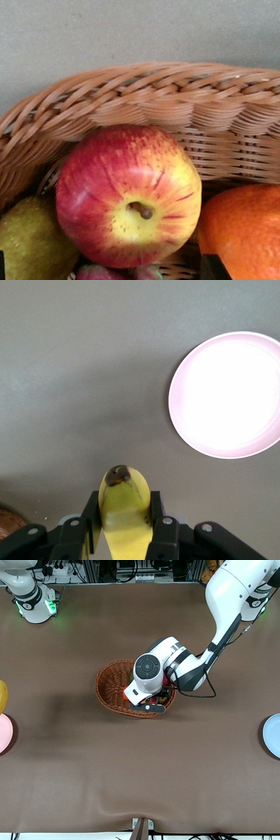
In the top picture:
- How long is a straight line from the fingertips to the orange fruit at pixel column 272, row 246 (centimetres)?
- roughly 8.4 cm
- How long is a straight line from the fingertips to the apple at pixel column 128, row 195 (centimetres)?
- roughly 4.6 cm
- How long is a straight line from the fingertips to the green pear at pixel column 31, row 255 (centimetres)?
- roughly 3.8 cm
